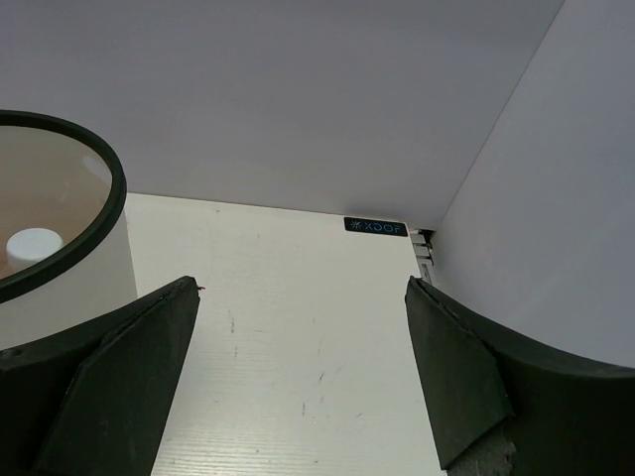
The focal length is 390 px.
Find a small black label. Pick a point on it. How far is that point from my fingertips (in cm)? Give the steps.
Where the fingertips would meet: pixel (301, 287), depth ~ 14.9 cm
Small black label: pixel (360, 225), depth ~ 66.0 cm
Forward = object depth - fingertip depth = 66.0 - 14.9 = 51.1 cm
Right of the fingertips ~ 7.9 cm
Down from the fingertips ~ -4.8 cm
Straight-line distance = sqrt(forward**2 + right**2 + down**2) = sqrt(51.1**2 + 7.9**2 + (-4.8)**2) = 51.9 cm
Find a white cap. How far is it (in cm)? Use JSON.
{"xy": [32, 245], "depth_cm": 25.0}
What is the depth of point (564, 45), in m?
0.44
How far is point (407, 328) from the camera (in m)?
0.54
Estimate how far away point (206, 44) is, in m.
0.46
